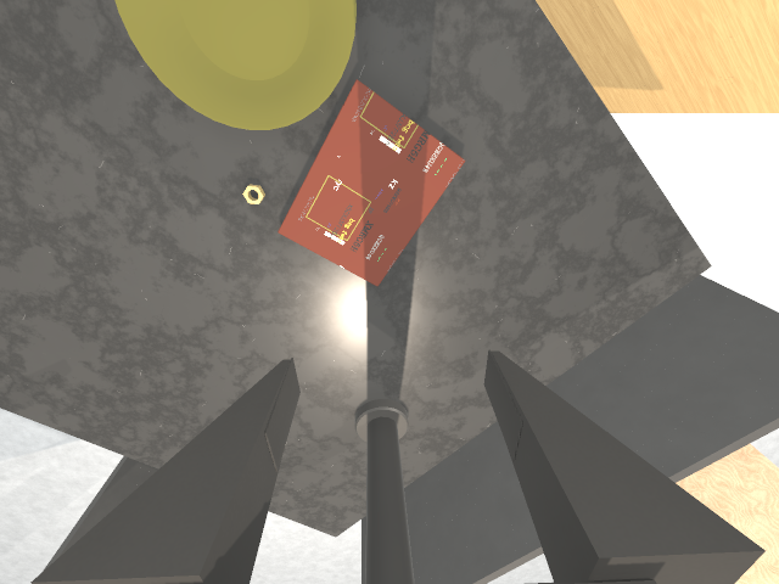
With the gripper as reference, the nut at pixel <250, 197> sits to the left.
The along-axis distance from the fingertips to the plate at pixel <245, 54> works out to 30.3 centimetres.
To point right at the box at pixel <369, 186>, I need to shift 1.7 centimetres left and 0.8 centimetres up.
